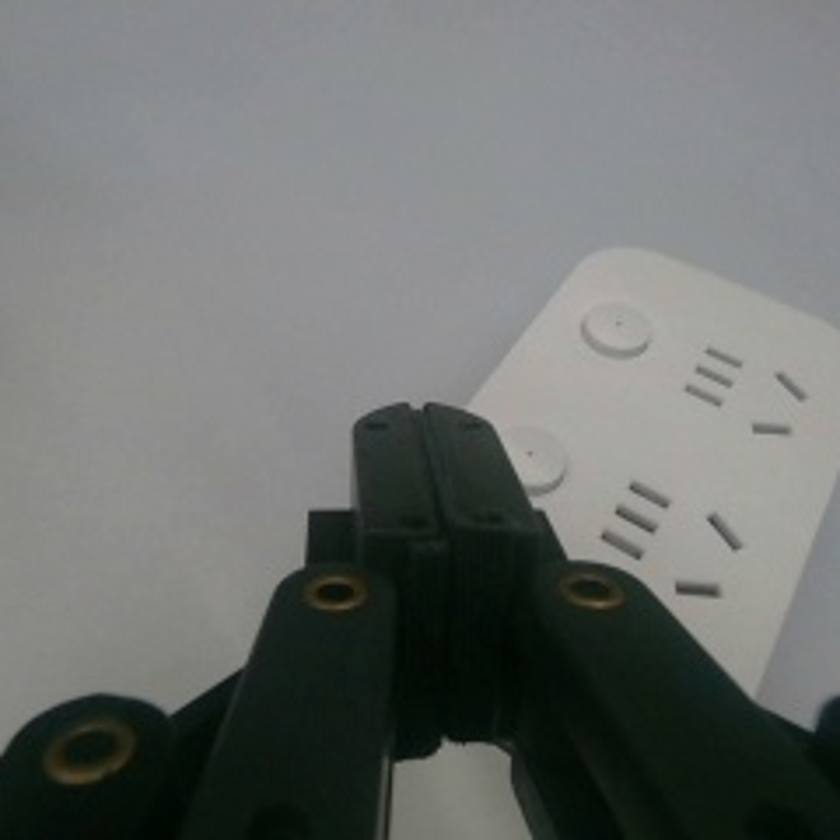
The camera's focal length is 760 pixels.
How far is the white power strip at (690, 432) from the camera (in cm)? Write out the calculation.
Physical size: about 6.8 cm
Edge pixels: (541, 317), (812, 526)
Size in pixels = sqrt((812 - 541)^2 + (526 - 317)^2) = 342 px
Distance from the camera = focal length * physical size / size in pixels = 760 * 6.8 / 342 = 15.1 cm
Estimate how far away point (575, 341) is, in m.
0.168
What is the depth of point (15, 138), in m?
0.273
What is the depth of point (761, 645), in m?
0.125
